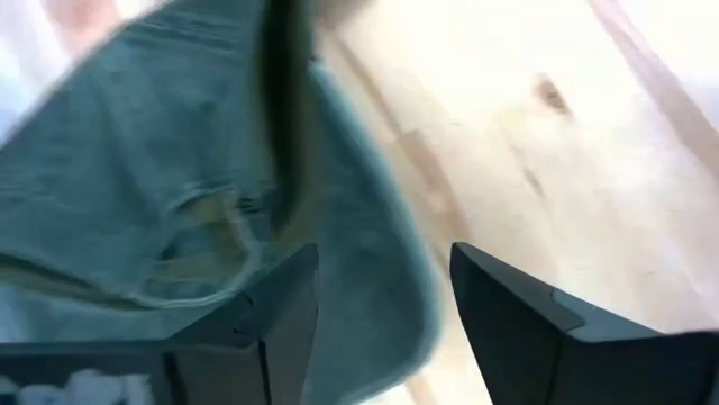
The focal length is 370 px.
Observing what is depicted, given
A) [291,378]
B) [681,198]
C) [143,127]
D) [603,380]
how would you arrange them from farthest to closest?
1. [143,127]
2. [681,198]
3. [291,378]
4. [603,380]

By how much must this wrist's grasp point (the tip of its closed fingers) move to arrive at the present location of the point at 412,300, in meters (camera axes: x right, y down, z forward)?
(0.014, 0.027, 0.057)

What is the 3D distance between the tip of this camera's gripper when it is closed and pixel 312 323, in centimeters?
3.0

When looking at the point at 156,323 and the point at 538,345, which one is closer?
the point at 538,345

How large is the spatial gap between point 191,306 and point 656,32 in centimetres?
24.9

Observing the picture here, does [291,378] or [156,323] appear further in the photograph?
[156,323]

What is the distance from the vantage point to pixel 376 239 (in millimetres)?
167

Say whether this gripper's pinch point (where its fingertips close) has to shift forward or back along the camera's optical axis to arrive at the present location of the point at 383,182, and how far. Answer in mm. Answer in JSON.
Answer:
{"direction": "forward", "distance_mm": 57}

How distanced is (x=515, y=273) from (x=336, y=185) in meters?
0.100

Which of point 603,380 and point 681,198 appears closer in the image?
point 603,380

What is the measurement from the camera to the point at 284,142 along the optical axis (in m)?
0.172

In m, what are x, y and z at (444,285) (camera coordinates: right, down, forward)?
(0.041, 0.040, 0.175)

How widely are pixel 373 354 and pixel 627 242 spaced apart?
0.412ft

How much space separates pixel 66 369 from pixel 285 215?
0.453 feet

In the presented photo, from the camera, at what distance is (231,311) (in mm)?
67

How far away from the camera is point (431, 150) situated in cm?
18.0

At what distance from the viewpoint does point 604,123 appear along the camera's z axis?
0.167 metres

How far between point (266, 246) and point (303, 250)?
79 millimetres

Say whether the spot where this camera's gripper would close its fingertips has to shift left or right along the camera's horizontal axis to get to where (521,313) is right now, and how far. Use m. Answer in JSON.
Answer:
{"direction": "right", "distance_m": 0.020}

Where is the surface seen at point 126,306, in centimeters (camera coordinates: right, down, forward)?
(-10.6, 4.8, 16.6)

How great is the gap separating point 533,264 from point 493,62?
99 mm

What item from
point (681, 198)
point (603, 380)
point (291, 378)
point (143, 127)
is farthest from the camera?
point (143, 127)

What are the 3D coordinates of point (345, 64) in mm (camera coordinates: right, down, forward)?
(-7, -71, 191)

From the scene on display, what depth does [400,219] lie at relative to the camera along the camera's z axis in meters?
0.166

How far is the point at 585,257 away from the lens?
16.5 cm

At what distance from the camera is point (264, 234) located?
0.173 meters

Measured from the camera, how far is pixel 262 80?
17.7cm
